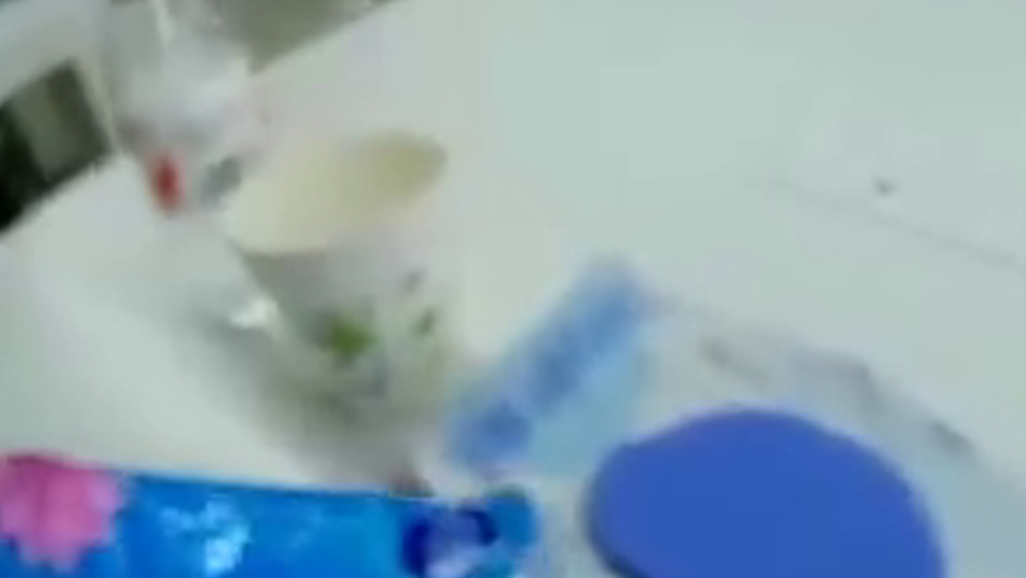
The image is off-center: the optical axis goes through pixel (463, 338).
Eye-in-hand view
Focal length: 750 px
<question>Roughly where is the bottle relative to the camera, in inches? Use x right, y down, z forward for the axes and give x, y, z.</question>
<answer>(-4.4, -3.5, 9.8)</answer>
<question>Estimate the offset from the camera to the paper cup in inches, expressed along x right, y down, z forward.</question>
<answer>(-2.2, -1.8, 10.1)</answer>
